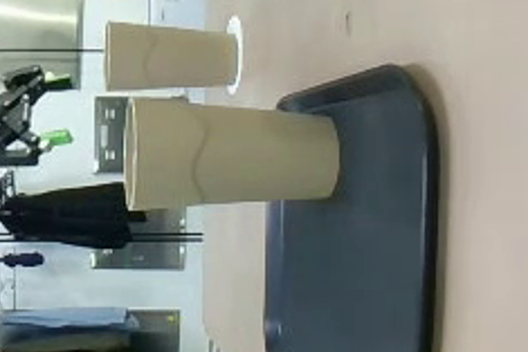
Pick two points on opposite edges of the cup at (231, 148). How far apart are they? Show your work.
True size ≈ 7.0 cm
Edges: (231, 108), (231, 202)
Size in pixels = 202 - 108 = 94 px
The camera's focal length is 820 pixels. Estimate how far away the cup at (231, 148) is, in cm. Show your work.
Distance = focal length · true size / size in pixels = 820 · 7.0 / 94 = 61.1 cm
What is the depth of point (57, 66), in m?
4.220
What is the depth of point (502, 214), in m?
0.372
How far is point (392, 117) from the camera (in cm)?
49.3
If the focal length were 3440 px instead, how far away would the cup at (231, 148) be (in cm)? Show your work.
Distance = focal length · true size / size in pixels = 3440 · 7.0 / 94 = 256.2 cm
